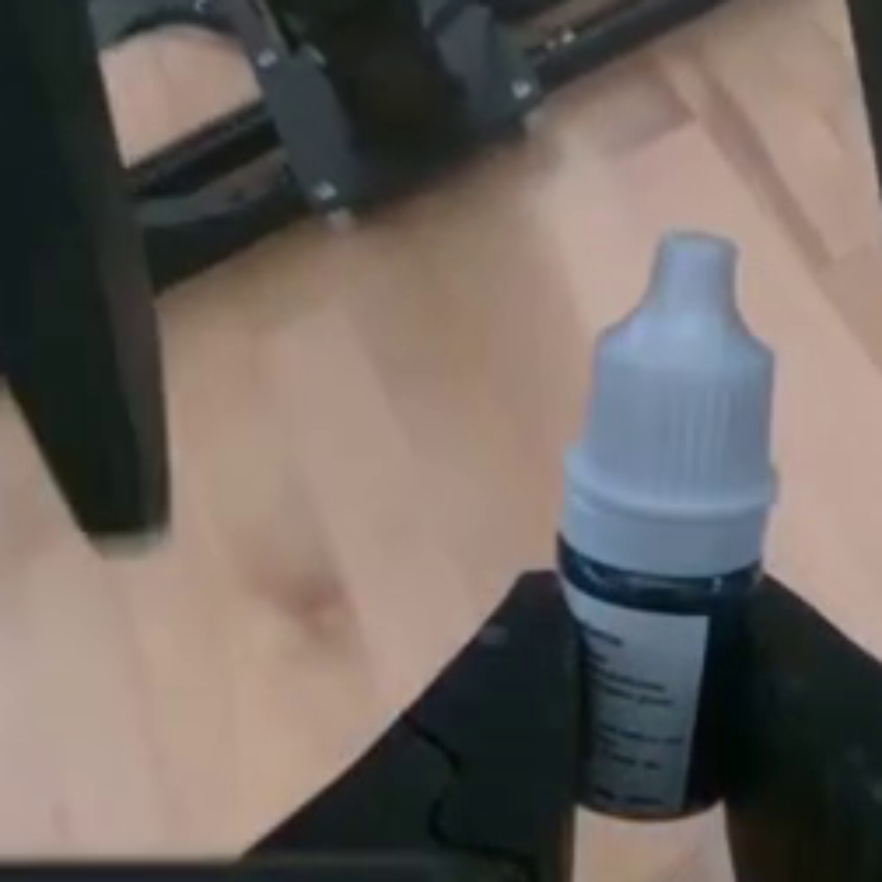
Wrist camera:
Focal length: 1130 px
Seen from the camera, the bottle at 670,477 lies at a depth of 0.09 metres.
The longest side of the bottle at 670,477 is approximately 0.05 metres.
